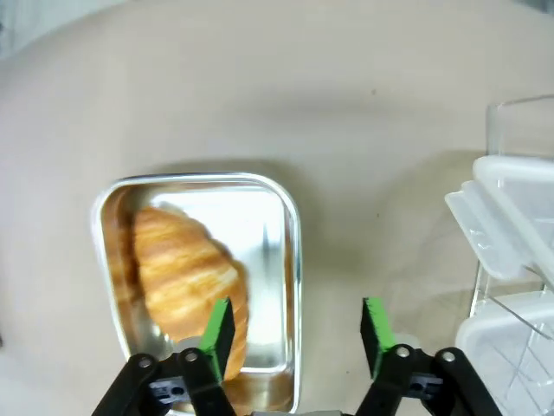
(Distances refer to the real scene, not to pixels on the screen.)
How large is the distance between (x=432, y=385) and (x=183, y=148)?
0.204 m

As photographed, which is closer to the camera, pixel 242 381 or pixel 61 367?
pixel 242 381

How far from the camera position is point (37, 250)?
245 mm

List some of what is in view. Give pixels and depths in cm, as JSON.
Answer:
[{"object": "croissant", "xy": [187, 277], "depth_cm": 19.4}]

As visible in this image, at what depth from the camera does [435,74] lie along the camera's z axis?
19.0 centimetres

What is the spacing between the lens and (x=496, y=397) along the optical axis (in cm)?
24.4

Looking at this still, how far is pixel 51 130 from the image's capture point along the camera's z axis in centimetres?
21.8

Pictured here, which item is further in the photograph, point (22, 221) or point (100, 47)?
point (22, 221)

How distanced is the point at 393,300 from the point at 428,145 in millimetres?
120

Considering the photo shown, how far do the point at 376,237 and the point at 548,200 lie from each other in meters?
0.166

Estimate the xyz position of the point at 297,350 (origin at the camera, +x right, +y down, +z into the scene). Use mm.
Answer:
(15, 101, 220)

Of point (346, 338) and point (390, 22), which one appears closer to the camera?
point (390, 22)

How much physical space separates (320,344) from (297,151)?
15.4 centimetres

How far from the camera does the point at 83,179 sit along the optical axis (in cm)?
22.6

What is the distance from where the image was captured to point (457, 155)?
20.1 cm

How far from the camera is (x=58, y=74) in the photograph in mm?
207

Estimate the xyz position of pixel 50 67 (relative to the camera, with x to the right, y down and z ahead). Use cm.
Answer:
(-20.2, -13.2, 20.5)

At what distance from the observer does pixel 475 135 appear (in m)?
0.197
